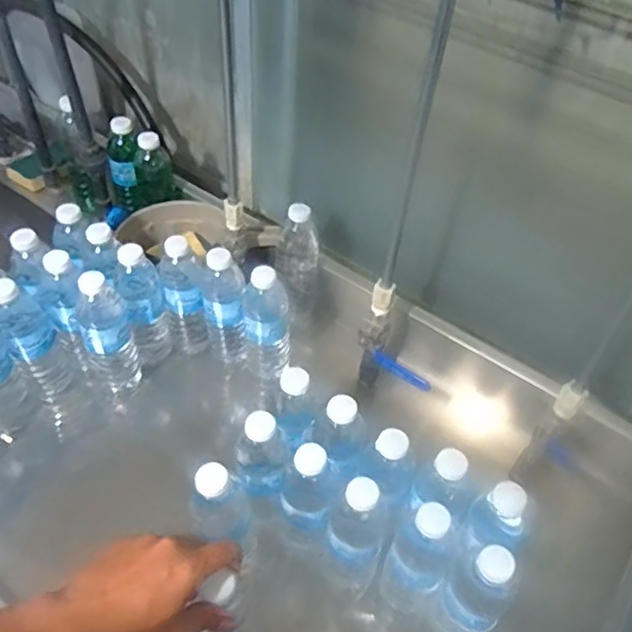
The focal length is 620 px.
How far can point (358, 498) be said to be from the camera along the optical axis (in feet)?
1.941

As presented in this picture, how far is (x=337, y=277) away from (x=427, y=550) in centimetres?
45.3

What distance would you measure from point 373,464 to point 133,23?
0.854 m

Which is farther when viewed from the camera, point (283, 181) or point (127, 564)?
point (283, 181)

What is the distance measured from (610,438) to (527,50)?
0.541m

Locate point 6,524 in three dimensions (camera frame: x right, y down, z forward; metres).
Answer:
(-0.391, 0.263, 0.786)

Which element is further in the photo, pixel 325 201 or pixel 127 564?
pixel 325 201

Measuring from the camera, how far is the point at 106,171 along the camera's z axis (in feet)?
3.329

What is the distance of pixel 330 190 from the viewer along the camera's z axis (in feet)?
3.298

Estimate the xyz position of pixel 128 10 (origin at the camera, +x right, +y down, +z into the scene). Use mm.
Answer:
(-317, -516, 1052)

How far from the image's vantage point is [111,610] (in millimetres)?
448

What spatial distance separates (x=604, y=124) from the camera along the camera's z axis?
105.0 cm

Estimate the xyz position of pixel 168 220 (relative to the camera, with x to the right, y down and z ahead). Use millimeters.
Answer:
(-238, -153, 1003)

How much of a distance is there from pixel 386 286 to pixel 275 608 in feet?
1.311

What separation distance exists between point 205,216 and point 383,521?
58.0 cm

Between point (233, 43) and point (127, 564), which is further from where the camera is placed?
point (233, 43)

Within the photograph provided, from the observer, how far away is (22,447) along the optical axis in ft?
2.676

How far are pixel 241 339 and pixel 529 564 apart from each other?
1.560 feet

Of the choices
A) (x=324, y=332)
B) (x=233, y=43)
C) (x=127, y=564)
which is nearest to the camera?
(x=127, y=564)

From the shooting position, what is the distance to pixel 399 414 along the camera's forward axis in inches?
35.82

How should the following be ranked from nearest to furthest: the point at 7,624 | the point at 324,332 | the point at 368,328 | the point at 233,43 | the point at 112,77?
1. the point at 7,624
2. the point at 368,328
3. the point at 233,43
4. the point at 324,332
5. the point at 112,77

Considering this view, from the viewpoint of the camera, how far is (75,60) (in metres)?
1.017

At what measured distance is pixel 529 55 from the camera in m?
0.873
